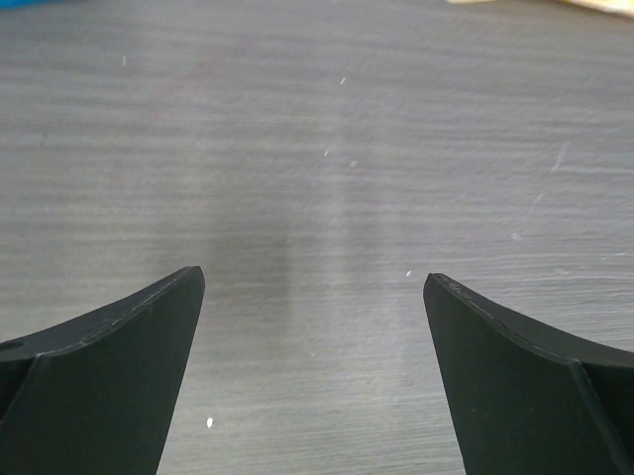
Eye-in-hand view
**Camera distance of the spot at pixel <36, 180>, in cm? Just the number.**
24.9

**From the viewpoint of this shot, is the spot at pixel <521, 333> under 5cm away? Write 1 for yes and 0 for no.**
0

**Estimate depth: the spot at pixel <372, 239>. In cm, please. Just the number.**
28.5

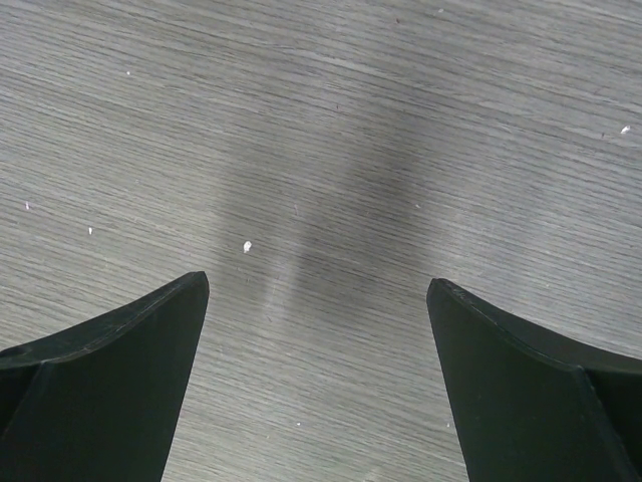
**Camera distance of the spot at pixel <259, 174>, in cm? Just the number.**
18.2

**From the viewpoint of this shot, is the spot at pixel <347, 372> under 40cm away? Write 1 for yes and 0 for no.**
1

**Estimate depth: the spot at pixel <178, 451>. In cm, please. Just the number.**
21.3

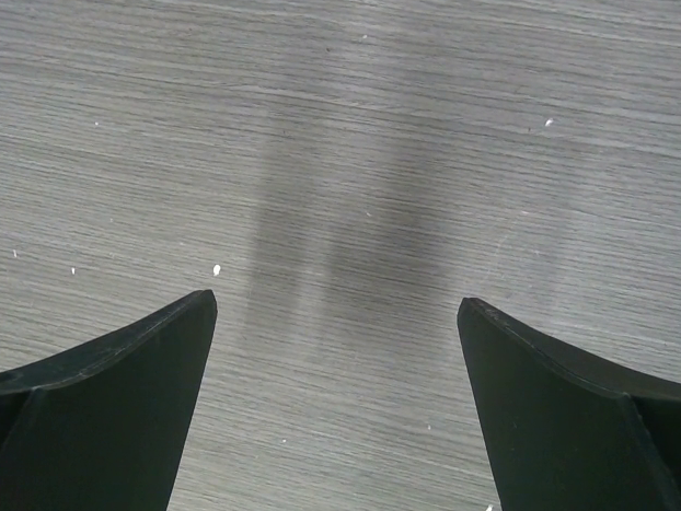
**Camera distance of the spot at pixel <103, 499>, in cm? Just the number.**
8.4

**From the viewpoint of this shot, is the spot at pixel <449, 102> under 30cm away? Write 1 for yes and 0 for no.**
1

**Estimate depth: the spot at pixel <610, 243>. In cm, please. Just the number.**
19.5

